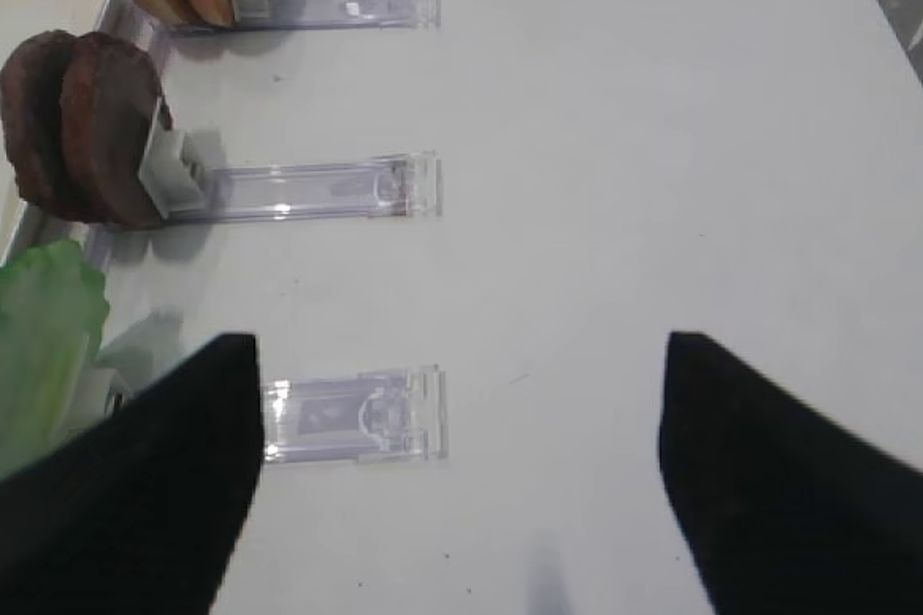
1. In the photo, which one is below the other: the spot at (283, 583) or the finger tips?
The spot at (283, 583).
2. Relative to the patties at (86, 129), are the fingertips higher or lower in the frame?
Lower.
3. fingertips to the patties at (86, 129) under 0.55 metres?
Yes.
